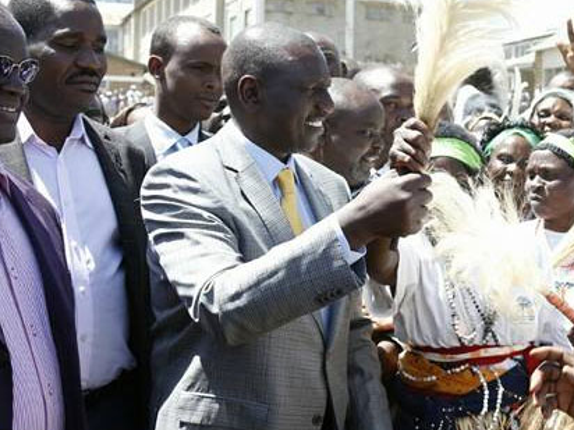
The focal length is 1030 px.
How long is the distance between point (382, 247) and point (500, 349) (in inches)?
28.3

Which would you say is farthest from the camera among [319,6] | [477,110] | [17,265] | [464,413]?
[319,6]

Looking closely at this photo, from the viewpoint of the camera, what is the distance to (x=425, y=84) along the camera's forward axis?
108 inches

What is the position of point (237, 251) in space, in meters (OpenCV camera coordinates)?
(-0.13, 0.10, 2.76)

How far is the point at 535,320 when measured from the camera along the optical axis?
11.5 feet

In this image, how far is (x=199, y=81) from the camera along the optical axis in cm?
451

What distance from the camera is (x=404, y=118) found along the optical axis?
524cm

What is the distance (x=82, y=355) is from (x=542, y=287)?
57.8 inches

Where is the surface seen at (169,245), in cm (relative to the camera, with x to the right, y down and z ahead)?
(-32, 8, 277)

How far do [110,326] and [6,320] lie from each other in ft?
2.80

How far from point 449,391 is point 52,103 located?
63.8 inches

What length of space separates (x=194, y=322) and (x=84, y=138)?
83cm

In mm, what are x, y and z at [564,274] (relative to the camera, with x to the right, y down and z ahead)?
(1254, 270, 4630)

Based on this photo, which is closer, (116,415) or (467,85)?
(116,415)

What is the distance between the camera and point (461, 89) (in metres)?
9.30

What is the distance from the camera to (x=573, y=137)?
5.17 m

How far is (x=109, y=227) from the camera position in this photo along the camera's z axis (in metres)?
3.23

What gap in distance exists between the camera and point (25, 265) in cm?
246

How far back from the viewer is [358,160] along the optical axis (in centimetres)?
455

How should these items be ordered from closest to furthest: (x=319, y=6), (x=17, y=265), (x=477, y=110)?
(x=17, y=265), (x=477, y=110), (x=319, y=6)

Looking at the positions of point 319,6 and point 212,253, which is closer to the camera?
point 212,253

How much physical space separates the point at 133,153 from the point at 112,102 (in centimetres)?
1776

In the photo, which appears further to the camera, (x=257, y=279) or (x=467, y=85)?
(x=467, y=85)
